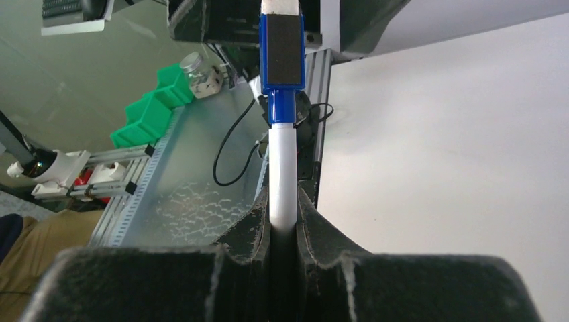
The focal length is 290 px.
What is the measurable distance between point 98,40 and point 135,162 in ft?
2.95

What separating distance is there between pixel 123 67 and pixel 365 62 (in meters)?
1.29

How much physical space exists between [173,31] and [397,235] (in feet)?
1.34

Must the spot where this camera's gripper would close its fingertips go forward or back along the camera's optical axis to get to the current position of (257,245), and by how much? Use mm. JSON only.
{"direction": "back", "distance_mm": 71}

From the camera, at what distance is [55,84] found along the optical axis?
1539mm

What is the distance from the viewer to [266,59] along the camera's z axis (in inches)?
3.48

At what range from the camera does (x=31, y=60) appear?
4.674 feet

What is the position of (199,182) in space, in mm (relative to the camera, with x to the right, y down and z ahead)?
(-205, 51, 679)

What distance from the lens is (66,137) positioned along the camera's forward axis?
1.84m

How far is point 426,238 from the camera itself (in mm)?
426

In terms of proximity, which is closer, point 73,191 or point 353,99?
point 353,99

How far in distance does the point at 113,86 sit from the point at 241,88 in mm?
1084

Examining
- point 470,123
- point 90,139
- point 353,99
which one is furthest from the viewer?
point 90,139

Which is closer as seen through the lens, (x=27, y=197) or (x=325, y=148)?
(x=325, y=148)

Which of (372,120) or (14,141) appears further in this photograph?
(14,141)

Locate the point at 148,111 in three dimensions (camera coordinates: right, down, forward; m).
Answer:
(-0.393, -0.140, 0.819)

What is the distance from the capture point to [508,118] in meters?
0.48

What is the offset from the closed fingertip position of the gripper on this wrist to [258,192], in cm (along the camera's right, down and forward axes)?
(-5.6, 4.7, 44.4)

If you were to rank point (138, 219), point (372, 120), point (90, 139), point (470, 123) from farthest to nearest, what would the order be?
point (90, 139) → point (138, 219) → point (372, 120) → point (470, 123)

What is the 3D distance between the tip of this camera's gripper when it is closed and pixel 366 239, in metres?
0.35

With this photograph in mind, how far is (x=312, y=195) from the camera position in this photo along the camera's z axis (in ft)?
1.78

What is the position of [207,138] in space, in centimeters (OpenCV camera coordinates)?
(-21.0, -6.0, 76.6)

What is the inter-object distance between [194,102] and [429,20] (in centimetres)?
67.7

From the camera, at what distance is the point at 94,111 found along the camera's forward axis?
5.517 feet

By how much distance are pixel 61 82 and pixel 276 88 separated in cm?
192.4

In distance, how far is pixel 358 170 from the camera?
0.54m

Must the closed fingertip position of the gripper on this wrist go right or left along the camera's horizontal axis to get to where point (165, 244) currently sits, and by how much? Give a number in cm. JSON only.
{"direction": "left", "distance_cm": 25.6}
